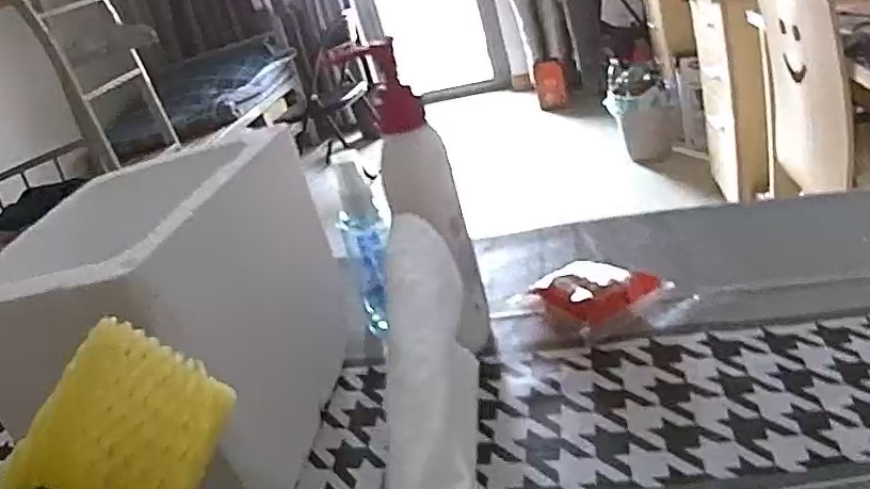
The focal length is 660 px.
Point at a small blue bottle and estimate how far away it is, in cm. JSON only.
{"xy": [364, 231], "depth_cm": 42.2}
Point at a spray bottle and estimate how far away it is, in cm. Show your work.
Pixel: (417, 173)
Opposite edges: (389, 206), (455, 188)
Span in pixels = √((455 − 389)² + (206 − 188)²) = 68 px
Physical span ≈ 3.8 cm
Distance from the camera = focal length × physical span / span in pixels = 660 × 3.8 / 68 = 36.9 cm
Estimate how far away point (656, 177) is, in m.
2.334
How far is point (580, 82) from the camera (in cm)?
329.1
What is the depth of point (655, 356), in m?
0.366
